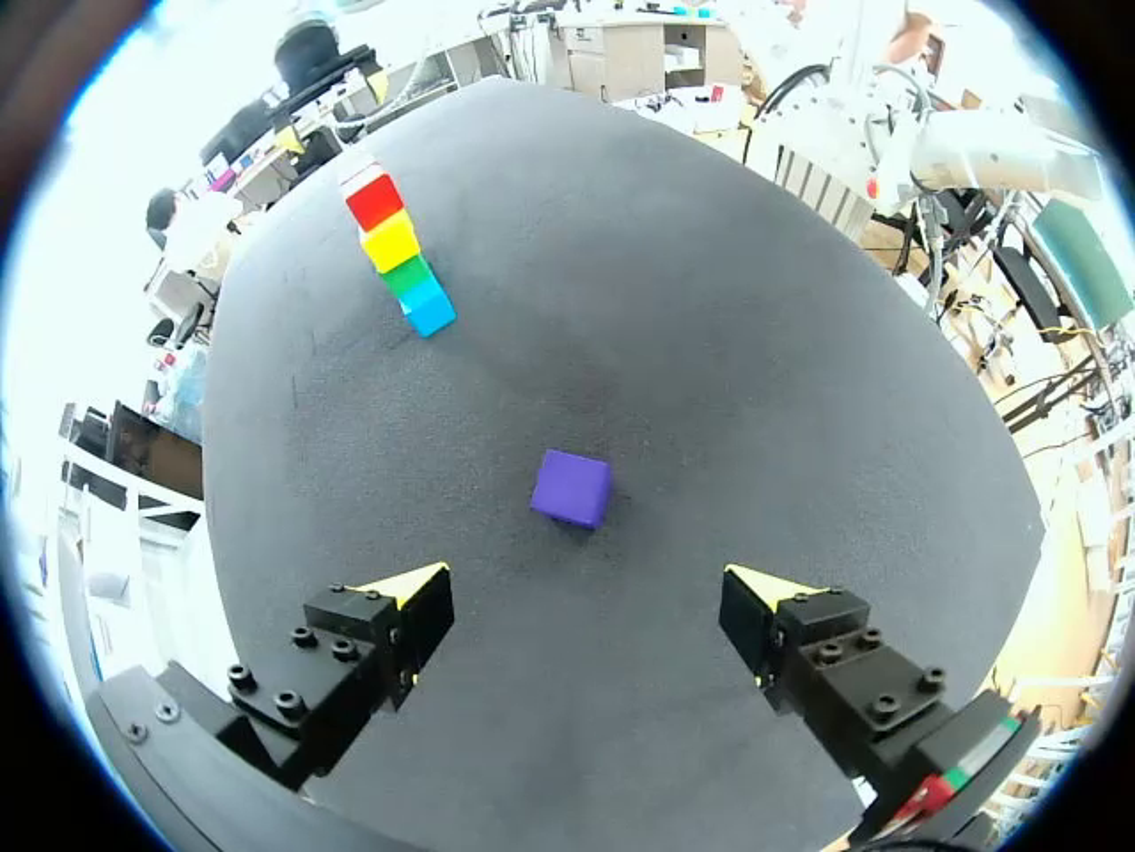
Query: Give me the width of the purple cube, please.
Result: 0.035 metres
